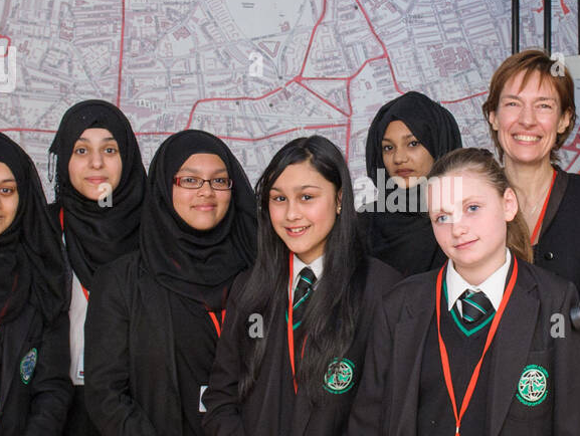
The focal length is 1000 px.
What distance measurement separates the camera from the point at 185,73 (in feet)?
11.9

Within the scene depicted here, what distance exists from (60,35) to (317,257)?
1693 mm

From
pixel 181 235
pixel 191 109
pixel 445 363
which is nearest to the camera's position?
pixel 445 363

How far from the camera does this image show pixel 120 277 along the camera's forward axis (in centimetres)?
250

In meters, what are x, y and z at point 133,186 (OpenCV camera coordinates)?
(-0.42, -0.08, 2.78)

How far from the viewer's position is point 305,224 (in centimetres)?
228

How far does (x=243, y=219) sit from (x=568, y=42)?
69.7 inches

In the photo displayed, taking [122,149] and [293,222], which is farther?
[122,149]

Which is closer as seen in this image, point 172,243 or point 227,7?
point 172,243

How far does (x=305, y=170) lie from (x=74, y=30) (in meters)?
1.60

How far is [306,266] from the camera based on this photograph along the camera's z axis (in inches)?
91.7

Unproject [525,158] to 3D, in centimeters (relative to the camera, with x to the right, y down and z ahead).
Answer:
(54, -14, 227)

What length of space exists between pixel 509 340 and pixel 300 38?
6.50ft

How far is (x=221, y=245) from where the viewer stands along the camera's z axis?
2.57 meters

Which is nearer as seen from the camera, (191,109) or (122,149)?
(122,149)

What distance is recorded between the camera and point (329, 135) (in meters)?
3.65

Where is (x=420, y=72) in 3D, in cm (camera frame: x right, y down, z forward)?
(49, -54, 370)

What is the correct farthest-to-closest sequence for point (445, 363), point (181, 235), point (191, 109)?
1. point (191, 109)
2. point (181, 235)
3. point (445, 363)

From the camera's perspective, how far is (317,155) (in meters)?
2.34

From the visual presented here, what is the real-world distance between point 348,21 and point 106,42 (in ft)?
2.82

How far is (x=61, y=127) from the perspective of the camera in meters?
2.83

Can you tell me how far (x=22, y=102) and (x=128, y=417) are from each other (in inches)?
61.3

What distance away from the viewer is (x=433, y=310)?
2034mm
